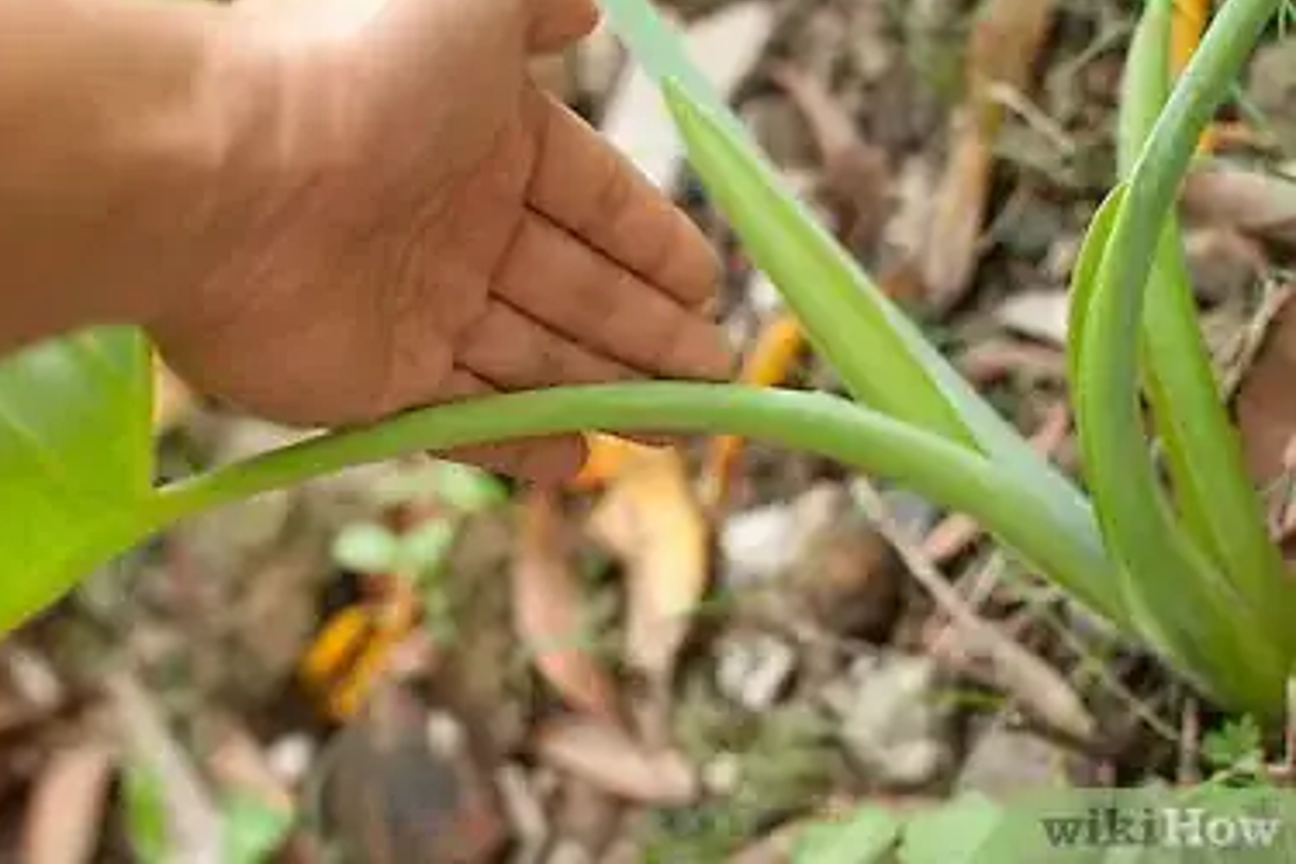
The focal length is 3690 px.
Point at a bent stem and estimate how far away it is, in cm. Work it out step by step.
Location: (717, 419)
Endpoints: (157, 495), (1097, 544)
Size in pixels = √((1097 − 157)² + (544 − 495)²) = 941 px
Actual size ≈ 17.4 cm
Distance from the camera = focal length × actual size / size in pixels = 3690 × 17.4 / 941 = 68.2 cm
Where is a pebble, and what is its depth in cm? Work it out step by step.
Location: (893, 720)
Endpoints: (872, 658), (917, 786)
Size in pixels = √((917 − 872)² + (786 − 658)²) = 136 px
Actual size ≈ 3.0 cm
Distance from the camera = focal length × actual size / size in pixels = 3690 × 3.0 / 136 = 81.4 cm
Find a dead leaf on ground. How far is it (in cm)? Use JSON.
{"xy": [993, 74], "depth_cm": 86.4}
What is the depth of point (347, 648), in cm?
91.7
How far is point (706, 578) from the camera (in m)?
0.871
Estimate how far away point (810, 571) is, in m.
0.847
